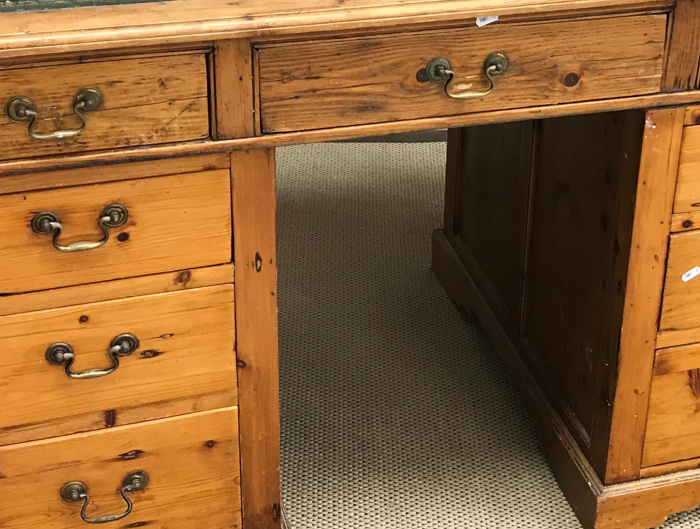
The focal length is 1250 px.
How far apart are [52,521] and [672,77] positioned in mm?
1008

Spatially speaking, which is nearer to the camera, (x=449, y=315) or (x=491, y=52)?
(x=491, y=52)

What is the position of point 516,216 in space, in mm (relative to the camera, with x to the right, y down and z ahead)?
(289, -83, 2162)

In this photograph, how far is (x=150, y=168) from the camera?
4.95 ft

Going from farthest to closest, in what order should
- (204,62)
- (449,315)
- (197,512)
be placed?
(449,315) → (197,512) → (204,62)

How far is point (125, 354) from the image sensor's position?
1.63 metres

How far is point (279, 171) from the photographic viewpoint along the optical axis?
298 cm

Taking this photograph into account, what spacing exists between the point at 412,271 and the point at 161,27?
51.5 inches

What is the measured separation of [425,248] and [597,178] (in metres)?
0.90

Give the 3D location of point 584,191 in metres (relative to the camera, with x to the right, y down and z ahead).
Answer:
(0.35, -0.11, 1.87)

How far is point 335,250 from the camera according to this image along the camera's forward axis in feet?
8.83

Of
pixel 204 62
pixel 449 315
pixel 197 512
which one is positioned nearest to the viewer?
pixel 204 62

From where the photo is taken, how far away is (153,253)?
1569mm

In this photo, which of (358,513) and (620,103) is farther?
(358,513)

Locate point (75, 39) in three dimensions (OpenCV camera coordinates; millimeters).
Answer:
(-298, -245, 1365)

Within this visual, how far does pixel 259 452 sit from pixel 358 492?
35 cm

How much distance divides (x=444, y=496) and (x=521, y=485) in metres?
0.13

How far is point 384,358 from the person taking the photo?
93.1 inches

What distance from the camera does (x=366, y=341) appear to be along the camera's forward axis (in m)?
2.41

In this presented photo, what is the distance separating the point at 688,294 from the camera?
5.91 feet

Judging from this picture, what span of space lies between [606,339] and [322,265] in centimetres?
91

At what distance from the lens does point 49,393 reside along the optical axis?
1620mm
